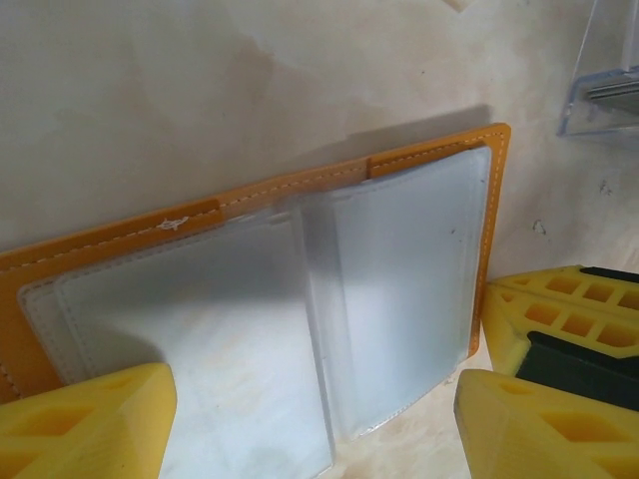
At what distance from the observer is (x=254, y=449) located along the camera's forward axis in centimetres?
12.0

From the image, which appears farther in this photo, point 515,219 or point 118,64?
point 515,219

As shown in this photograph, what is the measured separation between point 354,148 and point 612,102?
13.2 centimetres

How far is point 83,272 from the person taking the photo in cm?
8.4

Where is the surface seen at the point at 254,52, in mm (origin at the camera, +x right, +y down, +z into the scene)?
(-14, -45, 92)

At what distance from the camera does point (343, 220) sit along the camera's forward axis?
10.9 centimetres

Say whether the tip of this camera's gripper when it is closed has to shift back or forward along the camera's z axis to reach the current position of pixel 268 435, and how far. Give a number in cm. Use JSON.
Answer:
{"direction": "forward", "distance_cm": 2.7}

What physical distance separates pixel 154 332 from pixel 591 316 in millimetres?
140

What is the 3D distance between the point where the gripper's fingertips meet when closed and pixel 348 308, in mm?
31

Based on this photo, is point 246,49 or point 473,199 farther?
point 473,199

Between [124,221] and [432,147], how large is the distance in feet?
0.295

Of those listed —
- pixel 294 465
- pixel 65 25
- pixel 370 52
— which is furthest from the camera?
pixel 294 465

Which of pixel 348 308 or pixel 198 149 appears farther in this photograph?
pixel 348 308

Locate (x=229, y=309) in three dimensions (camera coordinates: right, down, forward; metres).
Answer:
(-0.022, 0.017, 0.101)

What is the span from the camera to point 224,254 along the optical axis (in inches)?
3.79

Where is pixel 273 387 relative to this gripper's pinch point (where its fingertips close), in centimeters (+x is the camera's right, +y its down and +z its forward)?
(-1.3, 0.9, 2.2)

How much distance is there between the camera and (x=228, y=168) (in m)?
0.098

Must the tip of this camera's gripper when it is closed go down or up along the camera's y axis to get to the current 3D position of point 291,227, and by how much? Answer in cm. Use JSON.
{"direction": "up", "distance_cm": 3.8}

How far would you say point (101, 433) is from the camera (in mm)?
63

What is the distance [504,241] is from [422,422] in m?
0.091

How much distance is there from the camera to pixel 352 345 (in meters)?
0.126

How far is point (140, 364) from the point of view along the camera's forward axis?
0.088 m

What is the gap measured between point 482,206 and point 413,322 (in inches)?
1.85

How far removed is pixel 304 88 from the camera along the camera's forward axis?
0.101 m

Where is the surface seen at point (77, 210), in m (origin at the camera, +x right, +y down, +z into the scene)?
(-0.051, -0.007, 0.085)

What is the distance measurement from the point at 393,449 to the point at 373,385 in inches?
2.42

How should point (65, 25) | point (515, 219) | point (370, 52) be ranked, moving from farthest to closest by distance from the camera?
point (515, 219)
point (370, 52)
point (65, 25)
